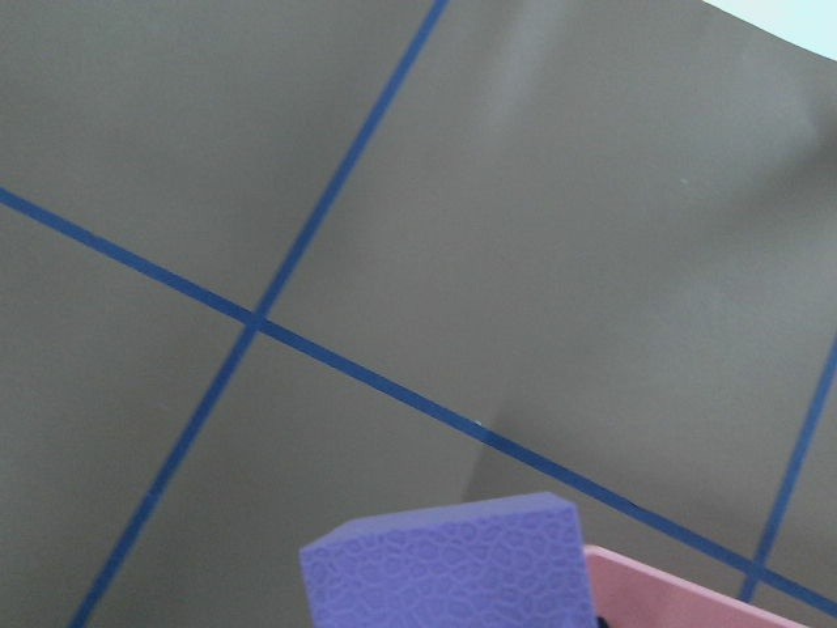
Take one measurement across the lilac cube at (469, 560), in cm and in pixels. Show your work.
True size ≈ 6.0 cm
Edges: (301, 560), (583, 560)
Apparent size = 583 - 301 = 282 px
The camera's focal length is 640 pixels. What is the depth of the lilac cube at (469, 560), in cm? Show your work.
Depth = focal length · true size / apparent size = 640 · 6.0 / 282 = 13.6 cm
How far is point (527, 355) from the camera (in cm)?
46.0
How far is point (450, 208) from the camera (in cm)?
47.0
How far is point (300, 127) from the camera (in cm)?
46.7
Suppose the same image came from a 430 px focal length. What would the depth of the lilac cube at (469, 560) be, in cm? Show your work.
Depth = focal length · true size / apparent size = 430 · 6.0 / 282 = 9.1 cm
